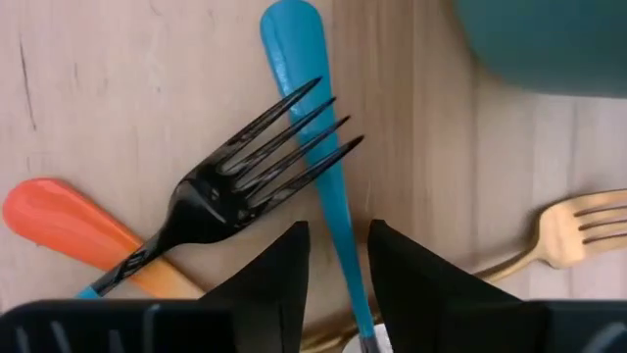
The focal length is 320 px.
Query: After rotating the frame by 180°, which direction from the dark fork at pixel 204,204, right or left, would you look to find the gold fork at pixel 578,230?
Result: left
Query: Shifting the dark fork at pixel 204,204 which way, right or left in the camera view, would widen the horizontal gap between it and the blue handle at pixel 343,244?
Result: left
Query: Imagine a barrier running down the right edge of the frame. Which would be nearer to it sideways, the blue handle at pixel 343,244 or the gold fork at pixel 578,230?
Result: the gold fork
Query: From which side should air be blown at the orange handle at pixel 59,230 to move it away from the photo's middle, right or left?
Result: right
